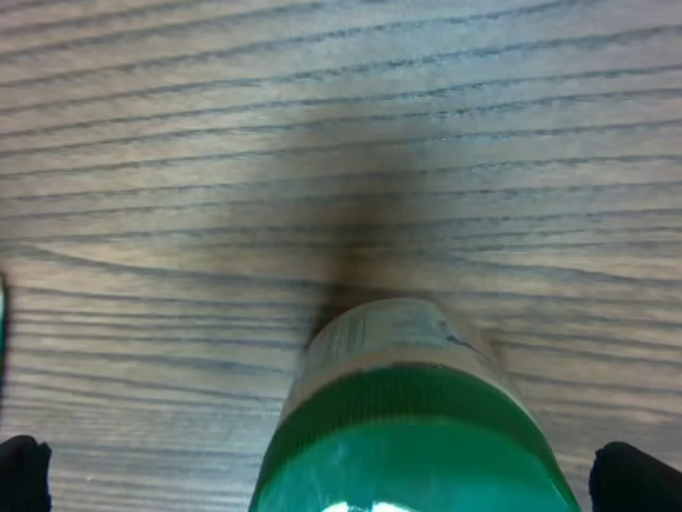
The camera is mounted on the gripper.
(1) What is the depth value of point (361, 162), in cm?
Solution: 16.7 cm
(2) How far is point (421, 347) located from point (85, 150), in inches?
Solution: 4.9 in
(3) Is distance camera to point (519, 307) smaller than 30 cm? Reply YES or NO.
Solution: YES
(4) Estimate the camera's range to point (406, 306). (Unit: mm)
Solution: 159 mm
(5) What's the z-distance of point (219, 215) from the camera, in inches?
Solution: 6.8 in
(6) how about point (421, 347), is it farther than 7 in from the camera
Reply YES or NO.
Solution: NO
